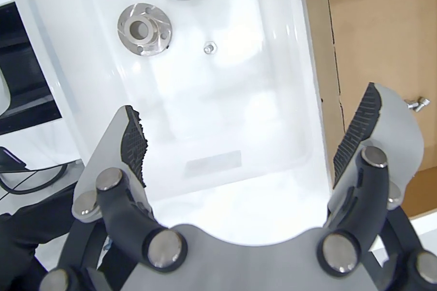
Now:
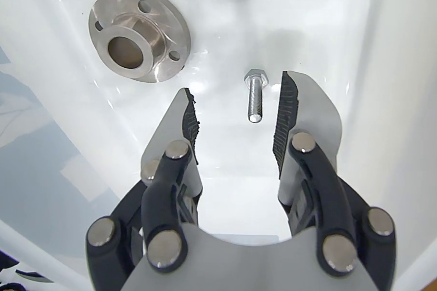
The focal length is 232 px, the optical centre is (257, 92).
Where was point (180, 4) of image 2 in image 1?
[165, 10]
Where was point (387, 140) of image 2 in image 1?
[300, 83]
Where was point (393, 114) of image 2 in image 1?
[295, 61]
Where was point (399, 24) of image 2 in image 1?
[275, 7]
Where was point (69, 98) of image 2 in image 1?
[92, 81]
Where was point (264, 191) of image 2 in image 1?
[232, 149]
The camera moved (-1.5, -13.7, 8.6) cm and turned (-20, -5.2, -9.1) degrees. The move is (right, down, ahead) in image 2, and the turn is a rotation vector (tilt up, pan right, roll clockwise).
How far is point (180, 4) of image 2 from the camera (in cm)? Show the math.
Same point in image 1: (165, 10)
Lens distortion: small
Without the rotation = (165, 10) rotated by (20, 5.2, 9.1) degrees = (195, -110)
Disparity in y = -110 - 4 = -114 px
Pixels from centre = -110 - 92 = -202 px
Depth = (focal length × move down - pixels from centre × move ahead) / disparity = (232 × (-13.7) - (-202) × 8.6) / (-114) = (-3178.4 - (-1737.2)) / (-114) = -1441.2 / (-114) = 12.6 cm
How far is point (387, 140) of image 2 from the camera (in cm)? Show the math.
Same point in image 1: (300, 83)
Lens distortion: too large to triangulate
Depth ≈ 18.0 cm
